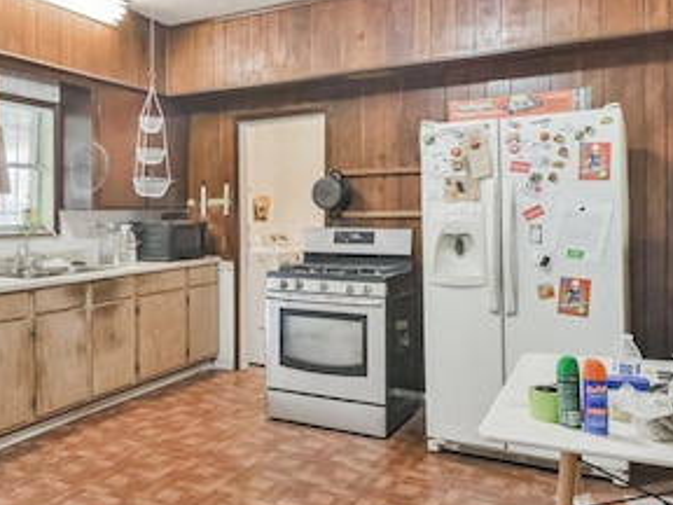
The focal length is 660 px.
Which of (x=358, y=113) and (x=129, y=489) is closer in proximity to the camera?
(x=129, y=489)

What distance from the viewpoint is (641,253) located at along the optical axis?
3.86m

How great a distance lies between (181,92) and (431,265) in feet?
7.43

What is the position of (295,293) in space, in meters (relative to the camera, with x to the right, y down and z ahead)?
(-0.27, 0.23, 3.91)

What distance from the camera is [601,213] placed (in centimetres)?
323

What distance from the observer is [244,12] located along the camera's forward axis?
4.36m

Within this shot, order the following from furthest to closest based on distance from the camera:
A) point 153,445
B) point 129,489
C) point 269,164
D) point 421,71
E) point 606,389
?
point 269,164 → point 421,71 → point 153,445 → point 129,489 → point 606,389

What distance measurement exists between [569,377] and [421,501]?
4.83 ft

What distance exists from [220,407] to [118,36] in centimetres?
256

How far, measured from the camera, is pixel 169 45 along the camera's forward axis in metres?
4.61

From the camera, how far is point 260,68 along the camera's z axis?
171 inches

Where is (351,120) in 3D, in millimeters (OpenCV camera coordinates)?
(72, -902, 4501)

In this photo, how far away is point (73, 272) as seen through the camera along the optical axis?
3.82 meters

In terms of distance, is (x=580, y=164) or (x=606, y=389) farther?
(x=580, y=164)

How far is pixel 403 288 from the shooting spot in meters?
4.02

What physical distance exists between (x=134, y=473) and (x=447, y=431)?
5.20 ft

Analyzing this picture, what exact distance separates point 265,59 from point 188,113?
1012mm

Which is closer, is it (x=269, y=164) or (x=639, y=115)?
(x=639, y=115)

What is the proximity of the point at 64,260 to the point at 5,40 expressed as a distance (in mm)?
1406

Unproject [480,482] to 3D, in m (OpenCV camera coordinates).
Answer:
(0.61, 1.03, 3.21)

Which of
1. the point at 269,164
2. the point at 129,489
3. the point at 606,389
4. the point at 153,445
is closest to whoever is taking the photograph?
the point at 606,389

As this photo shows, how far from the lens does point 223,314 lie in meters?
5.05

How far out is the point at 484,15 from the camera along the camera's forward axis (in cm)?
374
